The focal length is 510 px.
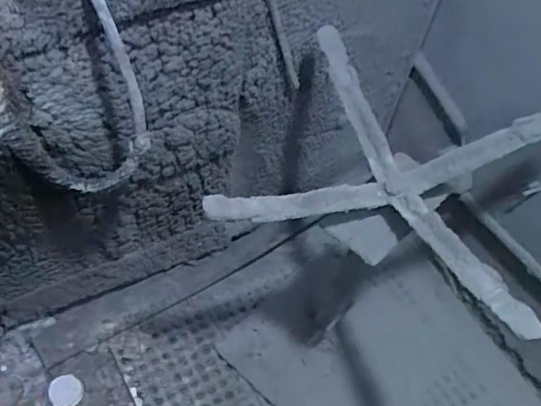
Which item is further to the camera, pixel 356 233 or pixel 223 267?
pixel 223 267

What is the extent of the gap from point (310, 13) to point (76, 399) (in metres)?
1.165

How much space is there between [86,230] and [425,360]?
1.066 metres

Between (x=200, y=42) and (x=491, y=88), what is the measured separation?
979mm

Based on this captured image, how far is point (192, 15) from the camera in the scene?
3.139 feet

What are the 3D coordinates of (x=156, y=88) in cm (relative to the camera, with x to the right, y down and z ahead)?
(-23.1, -22.6, 102.3)

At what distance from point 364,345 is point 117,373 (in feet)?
2.492

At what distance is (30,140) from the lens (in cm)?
86.3

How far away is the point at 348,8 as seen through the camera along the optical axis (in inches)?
48.90

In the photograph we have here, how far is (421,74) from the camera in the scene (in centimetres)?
156.5

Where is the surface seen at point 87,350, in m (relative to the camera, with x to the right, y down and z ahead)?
(-0.536, 0.431, 1.413)

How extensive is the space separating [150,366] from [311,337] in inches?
19.29

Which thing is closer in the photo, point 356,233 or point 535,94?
point 356,233

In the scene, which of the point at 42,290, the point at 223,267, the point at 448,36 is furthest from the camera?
the point at 223,267

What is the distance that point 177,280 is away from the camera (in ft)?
5.241

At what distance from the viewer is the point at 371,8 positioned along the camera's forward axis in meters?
1.288

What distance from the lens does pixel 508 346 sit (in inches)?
60.32

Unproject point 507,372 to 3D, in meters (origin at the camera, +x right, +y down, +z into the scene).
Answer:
(0.687, 0.502, 1.546)

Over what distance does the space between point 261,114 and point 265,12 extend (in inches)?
11.13

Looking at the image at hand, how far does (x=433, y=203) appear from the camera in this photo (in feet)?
3.520

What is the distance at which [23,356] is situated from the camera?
1.397m

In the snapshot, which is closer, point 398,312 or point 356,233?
point 356,233

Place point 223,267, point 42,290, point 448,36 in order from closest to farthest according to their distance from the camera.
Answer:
point 42,290 < point 448,36 < point 223,267
